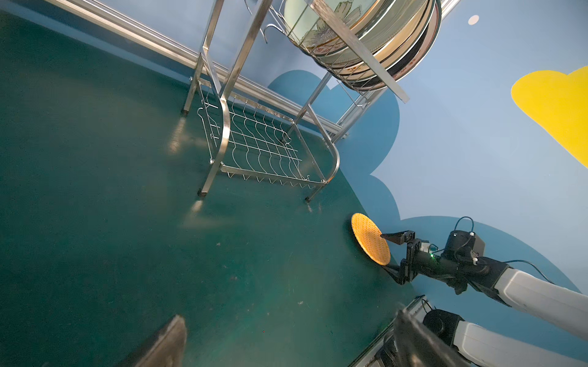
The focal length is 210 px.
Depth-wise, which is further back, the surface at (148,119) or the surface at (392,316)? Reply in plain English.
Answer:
That's the surface at (392,316).
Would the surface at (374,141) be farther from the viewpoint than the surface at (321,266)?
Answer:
yep
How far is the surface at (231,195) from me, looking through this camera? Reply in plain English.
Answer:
It's roughly 16.7 inches from the lens.
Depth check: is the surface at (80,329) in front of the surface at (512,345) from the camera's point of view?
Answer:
yep
